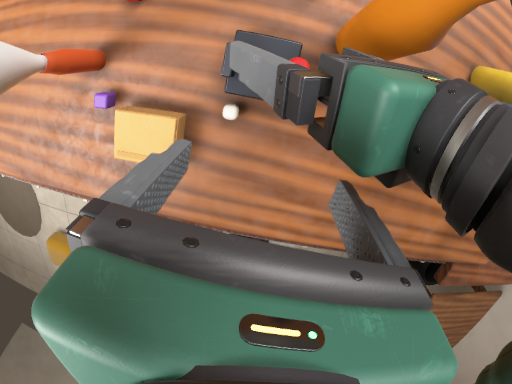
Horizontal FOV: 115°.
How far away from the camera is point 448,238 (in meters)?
0.578

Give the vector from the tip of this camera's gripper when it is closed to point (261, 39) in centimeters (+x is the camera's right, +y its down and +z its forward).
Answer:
(0.3, -23.0, 17.2)

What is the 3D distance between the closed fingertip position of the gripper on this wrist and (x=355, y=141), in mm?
90

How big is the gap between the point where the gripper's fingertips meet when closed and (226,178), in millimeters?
340

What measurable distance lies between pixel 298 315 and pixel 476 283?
116.0 cm

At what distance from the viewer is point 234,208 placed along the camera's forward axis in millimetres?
549

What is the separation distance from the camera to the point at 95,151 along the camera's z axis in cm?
49.6

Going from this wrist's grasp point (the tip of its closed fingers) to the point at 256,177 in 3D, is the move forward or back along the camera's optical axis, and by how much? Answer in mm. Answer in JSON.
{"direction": "forward", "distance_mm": 330}

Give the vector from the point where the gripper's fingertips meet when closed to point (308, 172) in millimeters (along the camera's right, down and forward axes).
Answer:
(100, -27, 322)

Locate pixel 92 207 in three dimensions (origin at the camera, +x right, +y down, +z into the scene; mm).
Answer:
(-60, 6, 81)

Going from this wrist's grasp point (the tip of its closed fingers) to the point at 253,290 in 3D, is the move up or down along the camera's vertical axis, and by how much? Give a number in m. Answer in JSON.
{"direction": "down", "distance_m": 0.037}

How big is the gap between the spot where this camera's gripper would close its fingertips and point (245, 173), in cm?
32.9

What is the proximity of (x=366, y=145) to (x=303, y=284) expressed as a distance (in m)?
0.065

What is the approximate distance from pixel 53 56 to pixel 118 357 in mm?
440

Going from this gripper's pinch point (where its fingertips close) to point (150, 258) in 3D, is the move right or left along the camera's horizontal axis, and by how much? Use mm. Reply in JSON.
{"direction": "left", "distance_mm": 32}

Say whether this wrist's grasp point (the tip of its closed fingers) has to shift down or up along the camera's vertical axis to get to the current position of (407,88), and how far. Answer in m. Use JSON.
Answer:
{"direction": "up", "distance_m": 0.028}

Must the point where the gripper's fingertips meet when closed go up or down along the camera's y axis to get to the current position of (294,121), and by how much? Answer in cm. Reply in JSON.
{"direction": "up", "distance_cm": 2.2}

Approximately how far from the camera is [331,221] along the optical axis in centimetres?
55.7

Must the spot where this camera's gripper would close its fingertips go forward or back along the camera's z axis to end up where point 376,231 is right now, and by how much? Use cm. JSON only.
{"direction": "back", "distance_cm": 6.2}

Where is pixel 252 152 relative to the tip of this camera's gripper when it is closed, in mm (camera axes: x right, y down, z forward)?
(-12, -64, 307)
